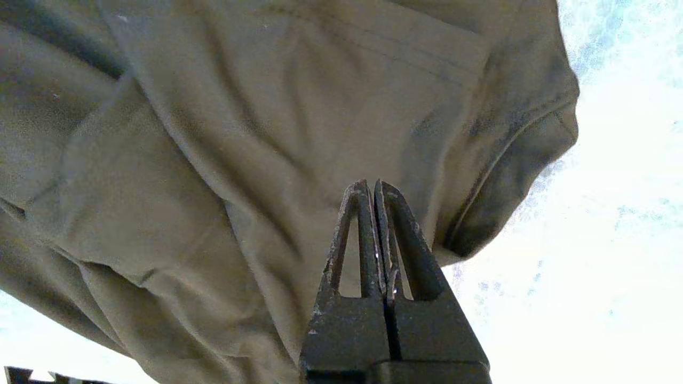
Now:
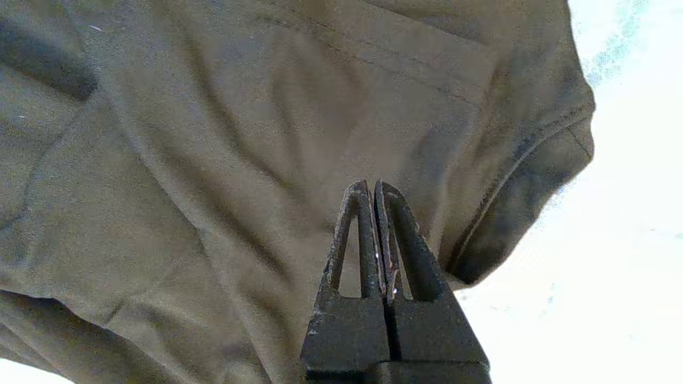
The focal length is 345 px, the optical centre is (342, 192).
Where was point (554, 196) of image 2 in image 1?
[541, 175]
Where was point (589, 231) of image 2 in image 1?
[575, 210]
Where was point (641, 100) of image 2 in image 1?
[623, 88]
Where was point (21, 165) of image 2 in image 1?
[55, 142]
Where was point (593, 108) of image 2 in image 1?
[577, 93]
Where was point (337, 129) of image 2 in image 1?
[344, 112]
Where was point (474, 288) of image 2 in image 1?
[468, 260]
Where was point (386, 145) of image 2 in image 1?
[388, 127]
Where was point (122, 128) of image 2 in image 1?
[147, 109]
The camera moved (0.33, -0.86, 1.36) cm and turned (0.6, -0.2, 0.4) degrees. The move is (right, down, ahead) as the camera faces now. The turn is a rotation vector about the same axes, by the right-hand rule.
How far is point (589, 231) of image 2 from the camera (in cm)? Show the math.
Match in image 1: (575, 210)
Lens distortion: small
With the camera's turn undone = (575, 210) rotated by (-0.6, 0.2, -0.4) degrees = (577, 212)
Disparity in y = 212 − 231 = -19 px
Pixels from centre = 212 − 192 = 20 px
Depth = (focal length × move down − pixels from centre × move ahead) / disparity = (345 × (-0.86) − 20 × 1.36) / (-19) = (-296.7 − 27.2) / (-19) = -323.9 / (-19) = 17.0 cm
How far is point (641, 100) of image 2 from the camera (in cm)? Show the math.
Match in image 1: (623, 88)
Lens distortion: small
With the camera's turn undone = (623, 88) rotated by (-0.6, 0.2, -0.4) degrees = (623, 90)
Disparity in x = 623 − 641 = -18 px
Pixels from centre = 623 − 342 = 281 px
Depth = (focal length × move right − pixels from centre × move ahead) / disparity = (345 × 0.33 − 281 × 1.36) / (-18) = (113.85 − 382.16) / (-18) = -268.31 / (-18) = 14.9 cm
